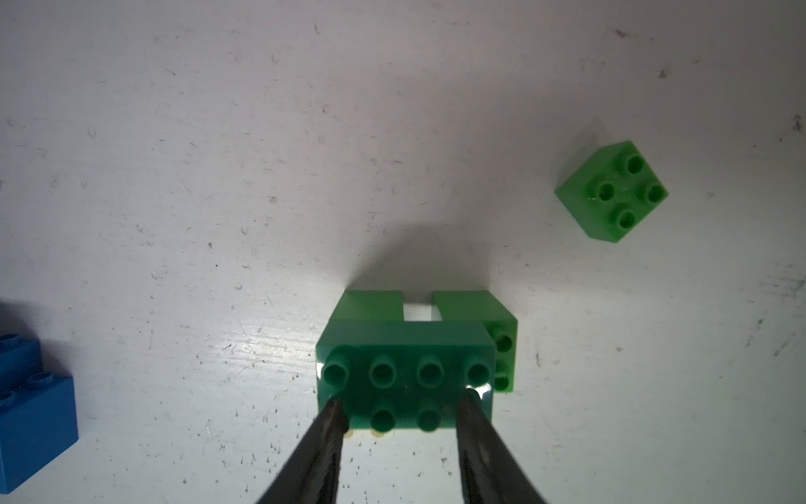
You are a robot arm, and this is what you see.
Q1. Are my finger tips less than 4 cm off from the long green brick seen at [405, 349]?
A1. Yes.

